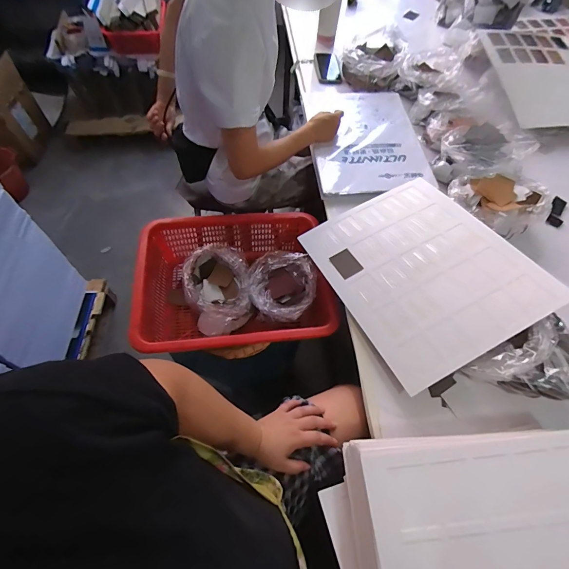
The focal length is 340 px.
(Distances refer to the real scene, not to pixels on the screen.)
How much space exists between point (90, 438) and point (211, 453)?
135 mm

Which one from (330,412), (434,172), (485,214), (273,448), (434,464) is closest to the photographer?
(434,464)

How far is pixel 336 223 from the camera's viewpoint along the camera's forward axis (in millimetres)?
805

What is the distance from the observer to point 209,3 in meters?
0.564

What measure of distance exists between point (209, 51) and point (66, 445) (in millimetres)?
631

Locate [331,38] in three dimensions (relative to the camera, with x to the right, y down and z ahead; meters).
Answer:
(0.169, -0.886, 1.216)

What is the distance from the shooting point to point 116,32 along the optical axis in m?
1.523

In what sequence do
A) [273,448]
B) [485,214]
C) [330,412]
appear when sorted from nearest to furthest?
[273,448] → [330,412] → [485,214]

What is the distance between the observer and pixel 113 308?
4.912 feet

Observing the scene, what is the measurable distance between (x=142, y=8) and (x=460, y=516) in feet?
6.634

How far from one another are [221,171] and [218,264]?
23.8cm

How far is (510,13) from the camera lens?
3.740 ft

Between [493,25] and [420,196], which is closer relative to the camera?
[420,196]

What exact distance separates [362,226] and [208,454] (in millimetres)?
613

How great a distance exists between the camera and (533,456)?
0.457 m

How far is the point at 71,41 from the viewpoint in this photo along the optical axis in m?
1.517

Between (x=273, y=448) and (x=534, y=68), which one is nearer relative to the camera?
(x=273, y=448)

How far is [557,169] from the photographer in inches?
36.67

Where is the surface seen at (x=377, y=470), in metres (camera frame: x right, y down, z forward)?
(0.126, 0.252, 0.456)

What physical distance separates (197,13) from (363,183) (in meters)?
0.488

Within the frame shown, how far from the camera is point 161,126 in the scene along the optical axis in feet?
2.990

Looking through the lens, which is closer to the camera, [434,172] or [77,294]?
[434,172]

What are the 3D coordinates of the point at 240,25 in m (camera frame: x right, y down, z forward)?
(-0.076, -0.447, 0.582)
